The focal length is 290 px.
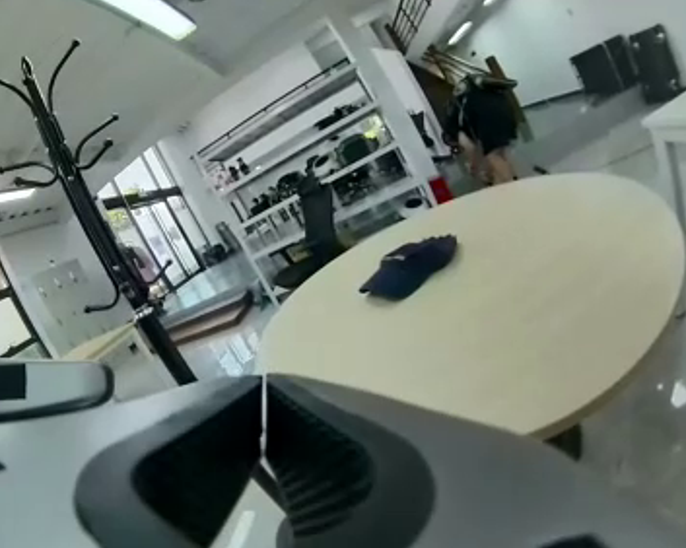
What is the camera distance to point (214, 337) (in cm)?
321.1

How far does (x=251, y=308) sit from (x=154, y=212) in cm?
271.4

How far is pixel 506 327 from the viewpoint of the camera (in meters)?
0.426

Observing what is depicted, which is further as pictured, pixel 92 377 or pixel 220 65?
pixel 220 65

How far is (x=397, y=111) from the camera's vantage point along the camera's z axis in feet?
9.160

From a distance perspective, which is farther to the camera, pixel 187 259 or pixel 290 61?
pixel 290 61

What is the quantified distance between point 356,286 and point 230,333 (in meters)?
2.705

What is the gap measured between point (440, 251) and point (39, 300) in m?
4.662

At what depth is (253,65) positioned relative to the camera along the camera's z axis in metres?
2.768

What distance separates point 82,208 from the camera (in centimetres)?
48.9

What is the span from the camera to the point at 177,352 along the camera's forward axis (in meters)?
0.638

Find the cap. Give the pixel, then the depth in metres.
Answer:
(407, 265), 0.667 metres

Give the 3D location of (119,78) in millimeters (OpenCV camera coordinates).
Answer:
(-2003, -1815, 1818)

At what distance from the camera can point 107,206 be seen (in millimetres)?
3596

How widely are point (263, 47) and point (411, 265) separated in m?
3.337

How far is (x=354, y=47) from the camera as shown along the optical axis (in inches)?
102.43

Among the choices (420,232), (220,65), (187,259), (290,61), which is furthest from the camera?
(290,61)

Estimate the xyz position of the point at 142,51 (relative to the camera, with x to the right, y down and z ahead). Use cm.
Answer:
(-165.7, -194.7, 170.0)
